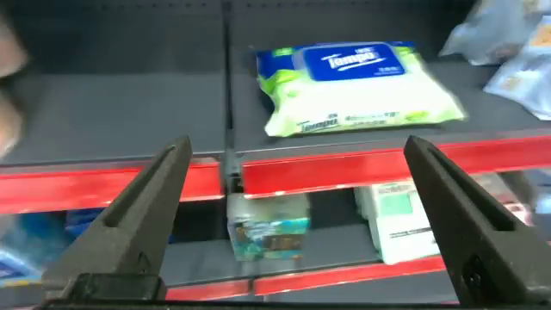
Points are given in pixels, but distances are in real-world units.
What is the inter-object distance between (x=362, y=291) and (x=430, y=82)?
0.493 meters

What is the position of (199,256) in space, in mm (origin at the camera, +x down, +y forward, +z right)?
(221, 605, -164)

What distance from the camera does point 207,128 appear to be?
0.951 ft

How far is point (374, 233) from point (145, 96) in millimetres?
531

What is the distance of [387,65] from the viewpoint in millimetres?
283

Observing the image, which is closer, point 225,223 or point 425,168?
point 425,168

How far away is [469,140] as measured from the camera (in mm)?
298

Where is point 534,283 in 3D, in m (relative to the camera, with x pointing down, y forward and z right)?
(0.029, 0.062, 0.057)

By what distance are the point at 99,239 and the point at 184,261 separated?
58.4 centimetres

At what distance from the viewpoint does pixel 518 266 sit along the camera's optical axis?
6.5 cm

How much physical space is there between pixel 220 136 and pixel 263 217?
8.43 inches

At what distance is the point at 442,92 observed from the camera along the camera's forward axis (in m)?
0.277

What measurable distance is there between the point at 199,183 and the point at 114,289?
0.703 ft

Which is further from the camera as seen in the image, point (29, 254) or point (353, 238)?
point (353, 238)

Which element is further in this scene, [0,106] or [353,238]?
[353,238]

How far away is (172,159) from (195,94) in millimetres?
232

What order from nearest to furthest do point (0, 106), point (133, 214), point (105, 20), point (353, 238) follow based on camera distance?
point (133, 214), point (0, 106), point (105, 20), point (353, 238)

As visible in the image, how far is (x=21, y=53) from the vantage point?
319 millimetres

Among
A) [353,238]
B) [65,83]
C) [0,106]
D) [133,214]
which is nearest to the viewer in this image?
[133,214]

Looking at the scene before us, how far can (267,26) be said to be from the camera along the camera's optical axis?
41.7 cm

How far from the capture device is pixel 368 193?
2.056 feet

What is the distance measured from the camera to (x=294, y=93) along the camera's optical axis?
0.869ft

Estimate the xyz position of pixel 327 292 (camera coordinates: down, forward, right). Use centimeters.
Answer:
(30.2, 60.9, 11.4)
